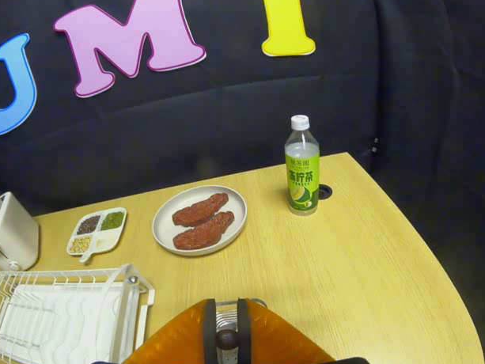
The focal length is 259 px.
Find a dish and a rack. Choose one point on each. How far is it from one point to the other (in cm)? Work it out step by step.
Dish: at (199, 220), depth ≈ 51.5 cm
Rack: at (56, 323), depth ≈ 35.5 cm
Difference in the image plane ≈ 34.7 cm
Depth difference = 51.5 - 35.5 = 16.0 cm
Distance = √(difference in the image plane² + depth difference²) = √(34.7² + 16.0²) = 38.2 cm
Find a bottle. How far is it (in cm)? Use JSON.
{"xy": [302, 168], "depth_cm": 41.9}
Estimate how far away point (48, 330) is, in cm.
34.1
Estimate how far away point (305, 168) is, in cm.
41.7
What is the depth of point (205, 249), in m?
0.44
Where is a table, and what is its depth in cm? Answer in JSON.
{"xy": [365, 275], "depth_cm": 34.7}
